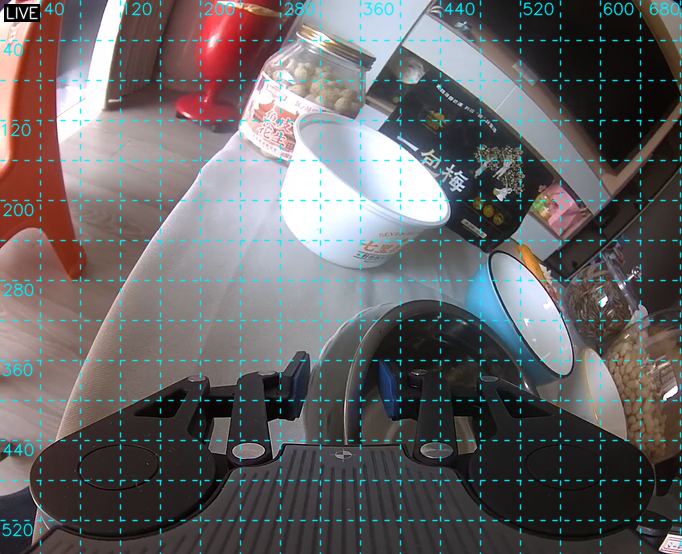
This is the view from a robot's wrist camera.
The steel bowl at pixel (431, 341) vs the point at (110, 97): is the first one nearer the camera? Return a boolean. true
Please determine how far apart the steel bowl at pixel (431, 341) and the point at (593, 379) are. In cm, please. 31.7 cm
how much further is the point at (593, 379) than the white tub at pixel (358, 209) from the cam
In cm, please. 11.0 cm
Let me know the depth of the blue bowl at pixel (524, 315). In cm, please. 31.2 cm
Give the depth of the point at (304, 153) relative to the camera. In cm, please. 20.2 cm
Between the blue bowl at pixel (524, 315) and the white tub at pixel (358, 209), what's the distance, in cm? 23.5 cm
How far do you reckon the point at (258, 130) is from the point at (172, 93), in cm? 115.4 cm
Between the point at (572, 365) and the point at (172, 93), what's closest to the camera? the point at (572, 365)
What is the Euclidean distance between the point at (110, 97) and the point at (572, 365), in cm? 140.6 cm
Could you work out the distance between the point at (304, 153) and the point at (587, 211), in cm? 234.1 cm
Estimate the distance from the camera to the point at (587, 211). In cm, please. 171.0 cm
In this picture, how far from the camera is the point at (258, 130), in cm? 29.7 cm
